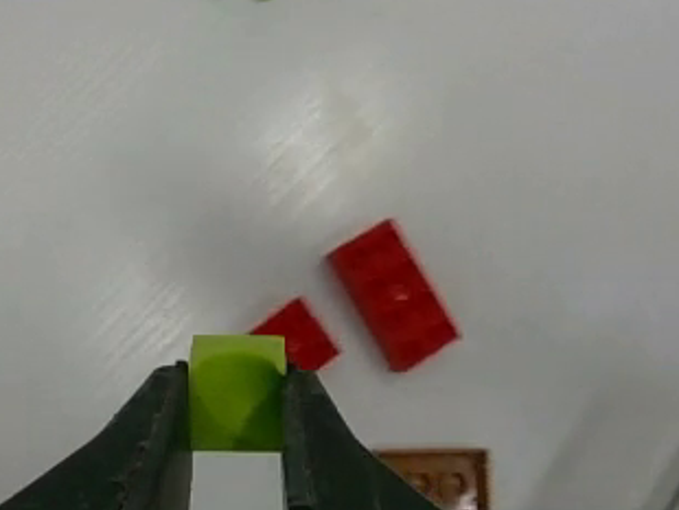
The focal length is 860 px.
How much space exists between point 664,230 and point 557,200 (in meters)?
0.061

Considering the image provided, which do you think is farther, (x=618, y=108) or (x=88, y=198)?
(x=618, y=108)

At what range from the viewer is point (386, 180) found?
1.368 ft

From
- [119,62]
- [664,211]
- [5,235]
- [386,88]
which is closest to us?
[5,235]

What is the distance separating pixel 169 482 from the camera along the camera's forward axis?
110mm

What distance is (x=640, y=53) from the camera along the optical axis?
46.8 cm

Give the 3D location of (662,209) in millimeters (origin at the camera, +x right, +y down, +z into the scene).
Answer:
(165, -23, 455)

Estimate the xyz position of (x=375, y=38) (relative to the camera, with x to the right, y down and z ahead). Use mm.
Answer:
(17, -107, 429)

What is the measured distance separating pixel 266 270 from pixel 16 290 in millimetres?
111

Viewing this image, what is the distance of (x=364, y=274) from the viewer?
15.21 inches

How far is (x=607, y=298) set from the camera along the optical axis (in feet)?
1.433

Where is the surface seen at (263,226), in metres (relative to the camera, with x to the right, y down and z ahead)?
(-0.035, -0.013, 0.397)

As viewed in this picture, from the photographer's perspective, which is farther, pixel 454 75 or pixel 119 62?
pixel 454 75

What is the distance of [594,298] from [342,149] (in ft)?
0.478

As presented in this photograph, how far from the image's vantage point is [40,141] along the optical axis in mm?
376

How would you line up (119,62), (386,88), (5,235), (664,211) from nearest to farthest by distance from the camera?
(5,235) < (119,62) < (386,88) < (664,211)

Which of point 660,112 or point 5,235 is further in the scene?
point 660,112

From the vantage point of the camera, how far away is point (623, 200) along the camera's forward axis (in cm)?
44.9

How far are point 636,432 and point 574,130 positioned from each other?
0.505 feet

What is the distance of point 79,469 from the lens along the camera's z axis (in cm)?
9.6

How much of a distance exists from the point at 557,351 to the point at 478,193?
8.6 centimetres

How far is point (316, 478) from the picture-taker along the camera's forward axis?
3.68 inches

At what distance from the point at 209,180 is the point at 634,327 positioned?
222mm
